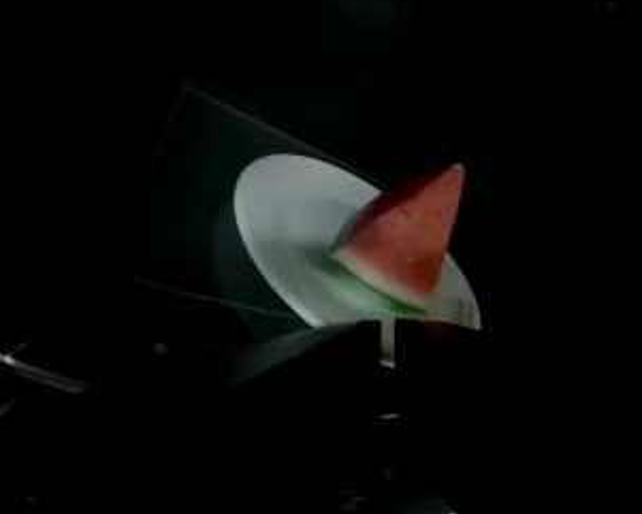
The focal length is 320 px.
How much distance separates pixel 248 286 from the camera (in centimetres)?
40.3

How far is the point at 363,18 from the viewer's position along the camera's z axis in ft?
0.70

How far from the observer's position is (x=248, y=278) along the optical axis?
39.5cm

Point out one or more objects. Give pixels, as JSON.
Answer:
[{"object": "white plate", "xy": [284, 233]}, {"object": "red watermelon wedge", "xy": [408, 233]}]

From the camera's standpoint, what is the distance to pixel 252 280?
1.305ft

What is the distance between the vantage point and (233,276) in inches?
15.28
